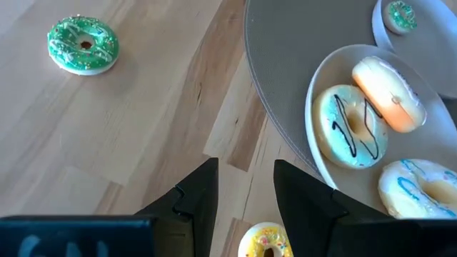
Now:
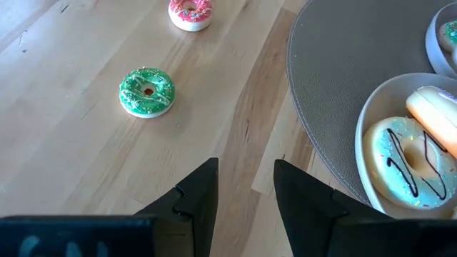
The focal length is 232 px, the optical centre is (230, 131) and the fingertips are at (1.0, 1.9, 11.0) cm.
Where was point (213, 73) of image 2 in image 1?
[164, 30]
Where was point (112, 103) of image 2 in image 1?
[38, 54]
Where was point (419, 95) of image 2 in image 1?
[364, 64]
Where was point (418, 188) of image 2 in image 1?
[356, 149]
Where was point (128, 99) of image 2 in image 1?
[59, 51]
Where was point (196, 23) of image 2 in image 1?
out of view
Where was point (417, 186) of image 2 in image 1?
[356, 147]
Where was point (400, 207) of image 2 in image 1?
[341, 167]
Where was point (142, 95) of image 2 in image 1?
[77, 47]
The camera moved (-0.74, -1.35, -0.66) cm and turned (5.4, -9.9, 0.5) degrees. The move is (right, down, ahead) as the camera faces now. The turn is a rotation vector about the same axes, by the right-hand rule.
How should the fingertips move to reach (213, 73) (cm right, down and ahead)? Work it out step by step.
Match in image 1: (164, 30)
Lens distortion: small
Without the rotation = (164, 30) rotated by (-5.4, 9.9, -0.5) degrees = (207, 58)
Shift in y = 58 − 73 = -15 px
Pixels from centre = 58 − 131 = -73 px
Depth = (focal length × move down − pixels from centre × move ahead) ÷ shift = (232 × (-1.35) − (-73) × (-0.66)) ÷ (-15) = (-313.2 − 48.18) ÷ (-15) = -361.38 ÷ (-15) = 24.1 cm
Right of the camera = (x − centre x) × depth ÷ focal length = (213 − 230) × 24.1 ÷ 232 = -1.8 cm
Down from the camera = (y − centre y) × depth ÷ focal length = (73 − 131) × 24.1 ÷ 232 = -6.0 cm
Offset = (right, down, depth) − fingertips = (-1.8, -6.0, 24.1) − (1.0, 1.9, 11.0) = (-2.8, -7.9, 13.1) cm
Would closing now pinch that exact spot? no
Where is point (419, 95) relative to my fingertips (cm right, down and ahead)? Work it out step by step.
Match in image 1: (364, 64)
Lens distortion: small
Without the rotation = (364, 64) rotated by (-5.4, 9.9, -0.5) degrees = (419, 79)
Shift in y = 79 − 95 = -16 px
Pixels from centre = 79 − 131 = -52 px
Depth = (focal length × move down − pixels from centre × move ahead) ÷ shift = (232 × (-1.35) − (-52) × (-0.66)) ÷ (-16) = (-313.2 − 34.32) ÷ (-16) = -347.52 ÷ (-16) = 21.7 cm
Right of the camera ≈ 18.0 cm
Down from the camera ≈ -3.4 cm
Offset = (right, down, depth) − fingertips = (18.0, -3.4, 21.7) − (1.0, 1.9, 11.0) = (17.0, -5.3, 10.7) cm
Would closing now pinch that exact spot? no
